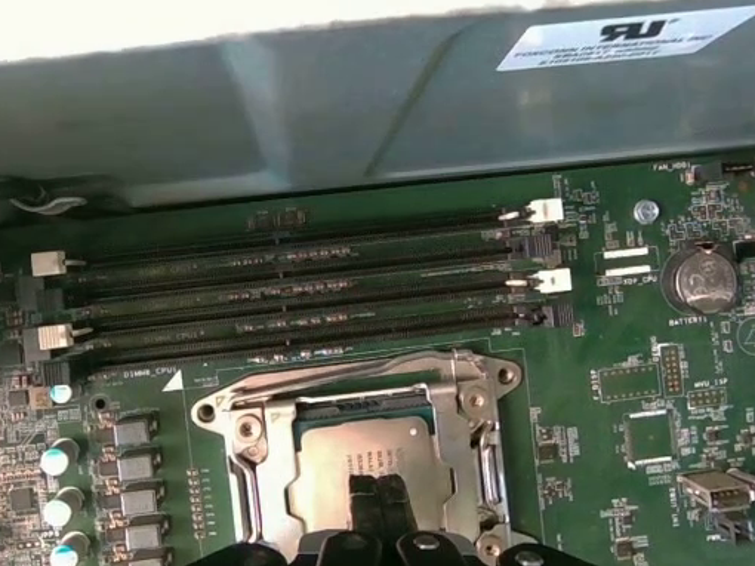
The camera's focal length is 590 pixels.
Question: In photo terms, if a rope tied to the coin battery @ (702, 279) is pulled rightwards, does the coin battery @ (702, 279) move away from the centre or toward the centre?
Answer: away from the centre

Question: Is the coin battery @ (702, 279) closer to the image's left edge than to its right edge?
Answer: no

